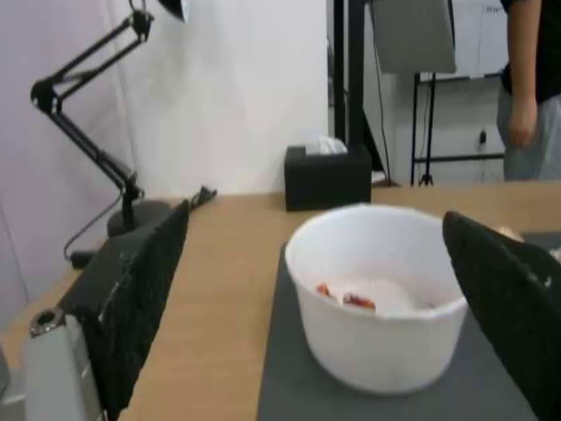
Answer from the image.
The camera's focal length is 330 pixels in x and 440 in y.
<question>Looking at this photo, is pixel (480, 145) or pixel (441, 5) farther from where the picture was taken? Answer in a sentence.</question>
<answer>Pixel (480, 145) is deeper.</answer>
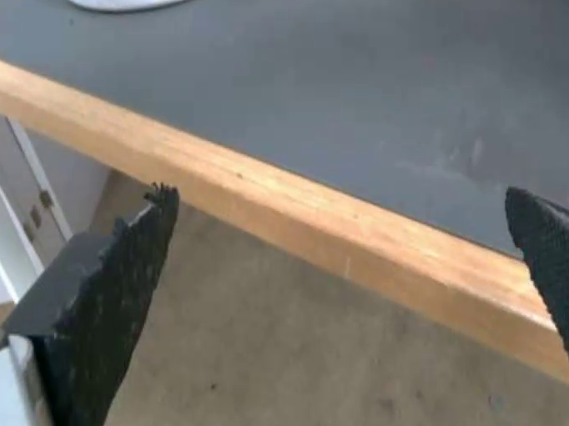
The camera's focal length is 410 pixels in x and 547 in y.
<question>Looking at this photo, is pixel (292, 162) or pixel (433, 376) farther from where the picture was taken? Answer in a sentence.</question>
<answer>Pixel (433, 376) is deeper.</answer>
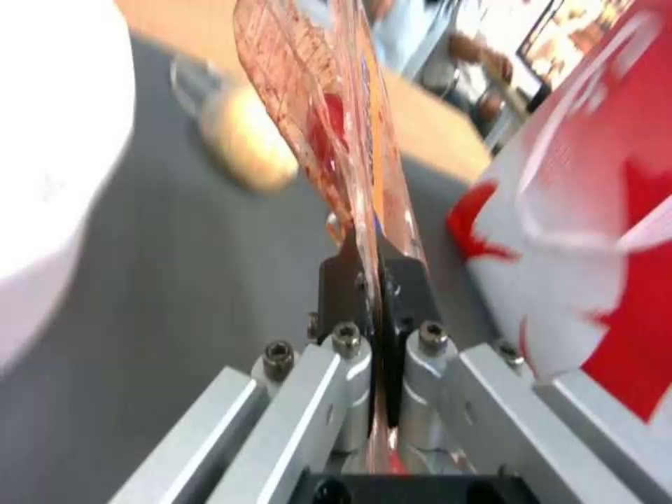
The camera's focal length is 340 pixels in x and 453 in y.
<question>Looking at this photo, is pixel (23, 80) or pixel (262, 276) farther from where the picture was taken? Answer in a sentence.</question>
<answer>Pixel (262, 276) is deeper.</answer>
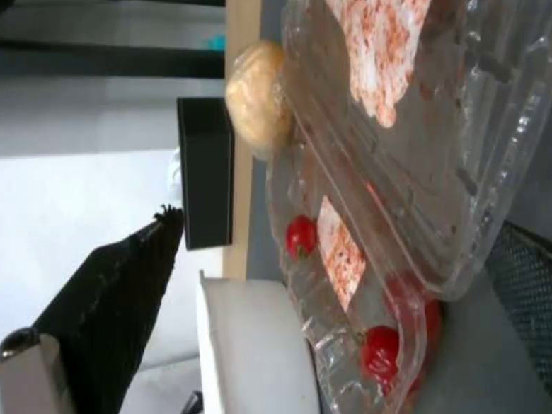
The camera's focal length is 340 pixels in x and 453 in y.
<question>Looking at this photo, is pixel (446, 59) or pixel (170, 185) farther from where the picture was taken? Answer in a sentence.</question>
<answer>Pixel (170, 185) is deeper.</answer>
